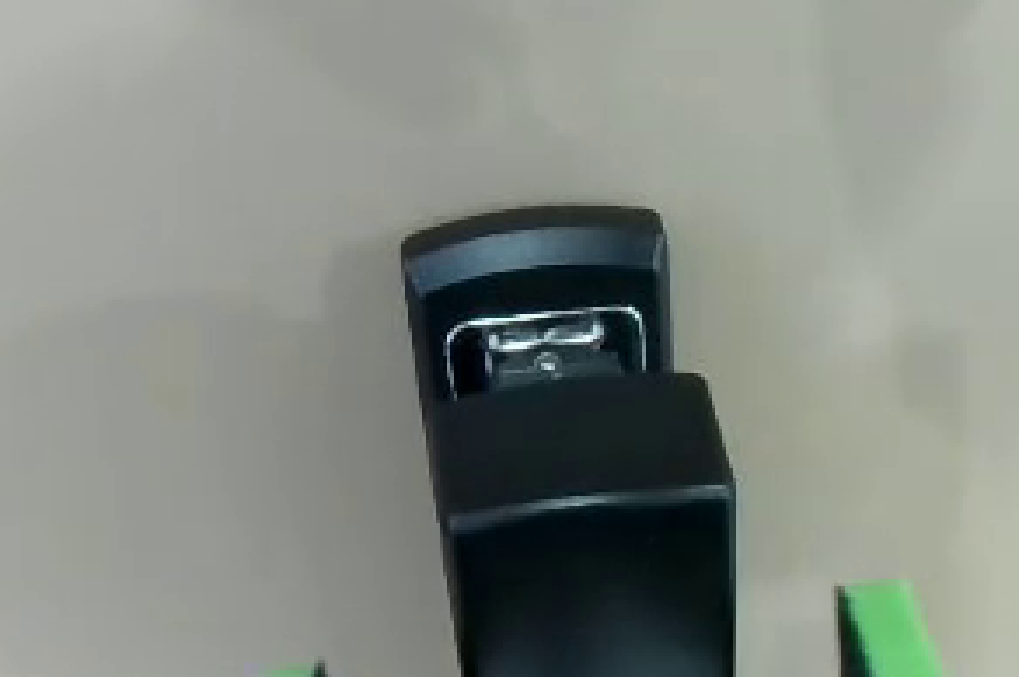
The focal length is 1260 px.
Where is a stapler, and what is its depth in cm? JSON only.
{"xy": [570, 654], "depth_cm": 12.1}
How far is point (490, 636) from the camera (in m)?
0.119
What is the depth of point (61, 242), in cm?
13.4
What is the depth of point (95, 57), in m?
0.128
